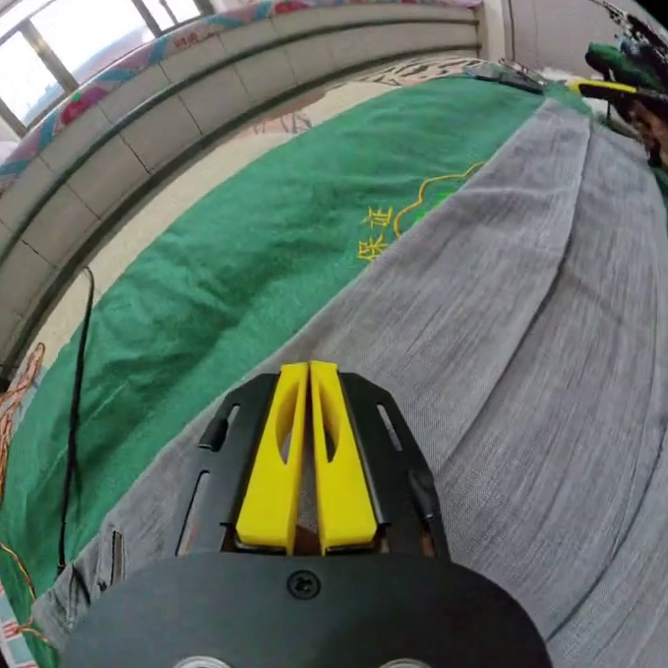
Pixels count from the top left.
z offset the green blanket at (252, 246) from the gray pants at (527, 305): 0.087m.
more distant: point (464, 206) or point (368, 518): Point (464, 206).
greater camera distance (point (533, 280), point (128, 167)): Point (128, 167).
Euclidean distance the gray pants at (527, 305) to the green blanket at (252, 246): 0.214m.
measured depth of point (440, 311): 0.157m.
